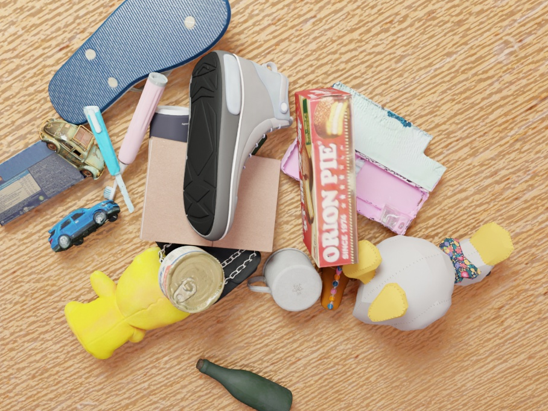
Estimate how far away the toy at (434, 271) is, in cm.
86.0
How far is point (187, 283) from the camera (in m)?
0.75
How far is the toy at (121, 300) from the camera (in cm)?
86.5
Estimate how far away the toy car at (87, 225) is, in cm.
83.8
